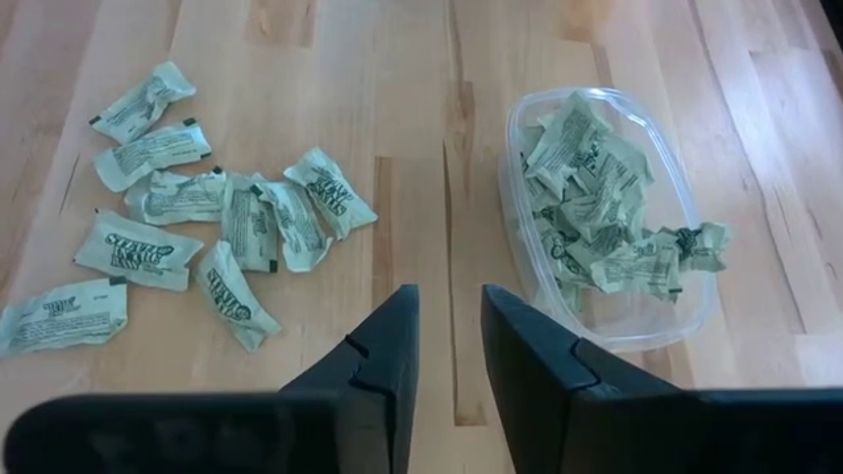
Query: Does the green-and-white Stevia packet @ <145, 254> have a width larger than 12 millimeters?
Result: Yes.
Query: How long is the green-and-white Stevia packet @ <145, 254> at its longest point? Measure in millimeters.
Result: Estimated 54 millimeters.
